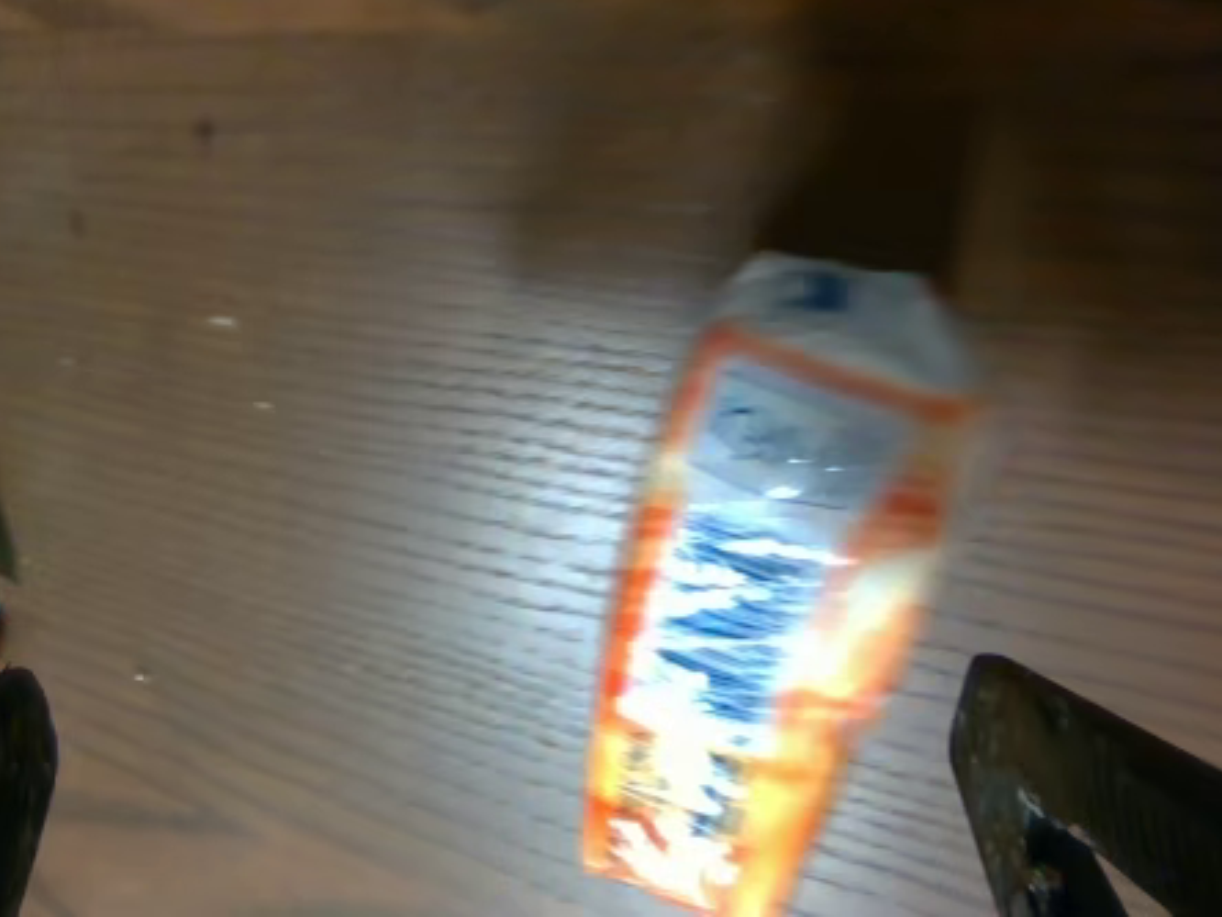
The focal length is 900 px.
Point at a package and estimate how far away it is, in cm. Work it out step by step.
Location: (785, 543)
Edges: (632, 547), (917, 622)
Size in pixels = √((917 - 632)² + (622 - 547)²) = 295 px
Actual size ≈ 2.9 cm
Depth = focal length · actual size / size in pixels = 900 · 2.9 / 295 = 8.8 cm
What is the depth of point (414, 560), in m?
0.17
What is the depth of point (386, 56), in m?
0.14
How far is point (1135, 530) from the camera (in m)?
0.12
